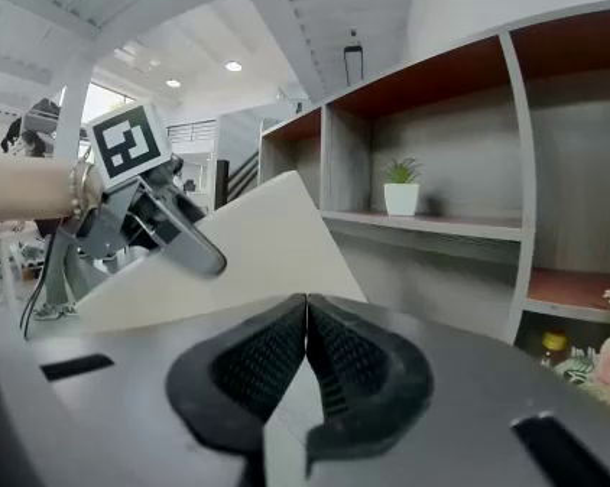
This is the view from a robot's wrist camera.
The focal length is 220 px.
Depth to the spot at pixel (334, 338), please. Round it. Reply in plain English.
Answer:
The depth is 10 cm.
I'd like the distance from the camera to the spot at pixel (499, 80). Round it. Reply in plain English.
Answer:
Somewhere near 18 cm.
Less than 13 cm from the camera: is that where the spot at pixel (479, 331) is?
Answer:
No
